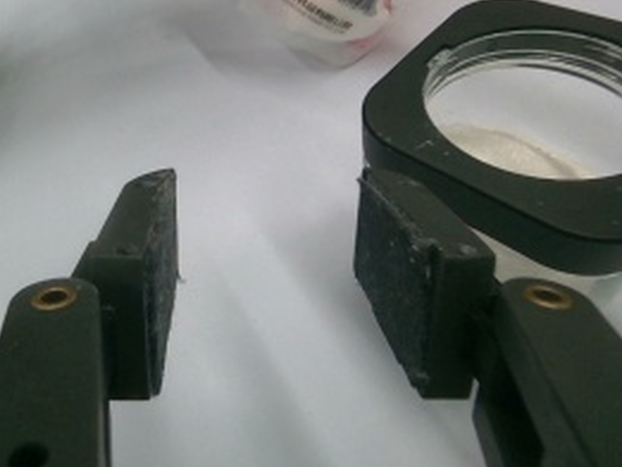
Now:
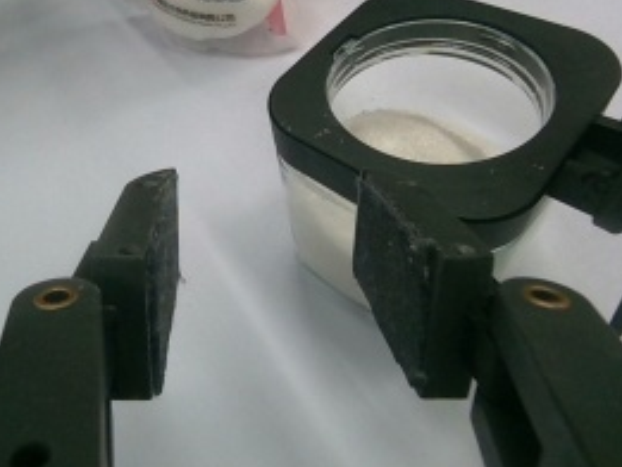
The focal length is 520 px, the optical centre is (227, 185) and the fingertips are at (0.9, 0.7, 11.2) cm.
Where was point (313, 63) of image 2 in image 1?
[407, 72]
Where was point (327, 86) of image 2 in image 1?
[424, 97]
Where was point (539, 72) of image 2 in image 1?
out of view
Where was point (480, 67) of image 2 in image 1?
[584, 83]
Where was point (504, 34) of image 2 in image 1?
[614, 46]
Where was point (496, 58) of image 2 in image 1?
[604, 72]
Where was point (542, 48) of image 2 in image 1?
out of view
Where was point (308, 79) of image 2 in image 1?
[404, 88]
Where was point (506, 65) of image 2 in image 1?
[615, 79]
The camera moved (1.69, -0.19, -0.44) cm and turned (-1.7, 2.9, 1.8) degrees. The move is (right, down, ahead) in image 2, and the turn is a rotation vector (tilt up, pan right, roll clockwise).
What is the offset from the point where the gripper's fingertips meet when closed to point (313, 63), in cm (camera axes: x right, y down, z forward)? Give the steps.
In image 1: (407, 72)
Lens distortion: small
Without the rotation = (407, 72) rotated by (1.7, -2.9, -1.8) degrees = (375, 53)
Parallax in x = 375 - 313 = 62 px
Pixels from centre = 375 - 227 = 148 px
Depth = (focal length * move right - pixels from centre * move ahead) / parallax = (520 * 1.69 - 148 * (-0.44)) / 62 = (878.8 - (-65.12)) / 62 = 943.92 / 62 = 15.2 cm
Right of the camera = (x - centre x) * depth / focal length = (313 - 227) * 15.2 / 520 = 2.5 cm
Down from the camera = (y - centre y) * depth / focal length = (63 - 185) * 15.2 / 520 = -3.6 cm
From the fingertips = (right, down, depth) - fingertips = (2.5, -3.6, 15.2) - (0.9, 0.7, 11.2) = (1.6, -4.3, 4.0) cm
Would the fingertips close on that exact spot? no
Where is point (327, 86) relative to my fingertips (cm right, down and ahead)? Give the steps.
In image 1: (424, 97)
Lens distortion: small
Without the rotation = (424, 97) rotated by (1.7, -2.9, -1.8) degrees = (392, 77)
Parallax in x = 392 - 327 = 65 px
Pixels from centre = 392 - 227 = 165 px
Depth = (focal length * move right - pixels from centre * move ahead) / parallax = (520 * 1.69 - 165 * (-0.44)) / 65 = (878.8 - (-72.6)) / 65 = 951.4 / 65 = 14.6 cm
Right of the camera = (x - centre x) * depth / focal length = (327 - 227) * 14.6 / 520 = 2.8 cm
Down from the camera = (y - centre y) * depth / focal length = (86 - 185) * 14.6 / 520 = -2.8 cm
From the fingertips = (right, down, depth) - fingertips = (2.8, -2.8, 14.6) - (0.9, 0.7, 11.2) = (1.9, -3.5, 3.4) cm
Would the fingertips close on that exact spot? no
